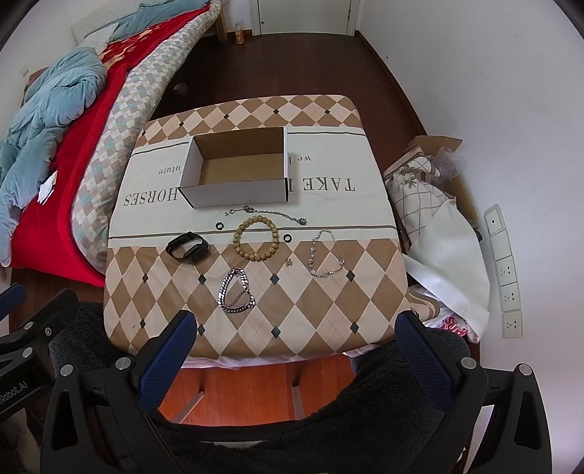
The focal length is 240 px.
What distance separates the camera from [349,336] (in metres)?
0.332

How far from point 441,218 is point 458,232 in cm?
7.5

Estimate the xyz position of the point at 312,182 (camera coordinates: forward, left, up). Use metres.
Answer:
(0.428, -0.038, 0.101)

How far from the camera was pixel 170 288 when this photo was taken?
36.0 cm

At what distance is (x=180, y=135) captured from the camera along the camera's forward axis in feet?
1.594

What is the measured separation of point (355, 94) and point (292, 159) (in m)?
1.085

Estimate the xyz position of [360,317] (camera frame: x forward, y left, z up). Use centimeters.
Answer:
(34.3, -10.7, -12.5)

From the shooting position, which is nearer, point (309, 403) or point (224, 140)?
point (224, 140)

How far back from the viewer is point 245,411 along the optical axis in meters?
0.636

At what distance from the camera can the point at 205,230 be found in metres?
0.397

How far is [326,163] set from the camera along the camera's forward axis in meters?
0.445

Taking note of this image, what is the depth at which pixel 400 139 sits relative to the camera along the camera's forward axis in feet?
3.484

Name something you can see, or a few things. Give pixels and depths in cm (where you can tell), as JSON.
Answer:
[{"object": "desk", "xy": [317, 321], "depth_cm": 34.2}, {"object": "bed", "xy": [68, 145]}]

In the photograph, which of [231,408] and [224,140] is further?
[231,408]

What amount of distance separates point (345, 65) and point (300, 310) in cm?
170.3

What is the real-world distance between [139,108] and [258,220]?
612 millimetres

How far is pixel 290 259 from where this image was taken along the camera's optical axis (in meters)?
0.377

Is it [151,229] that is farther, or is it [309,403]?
[309,403]
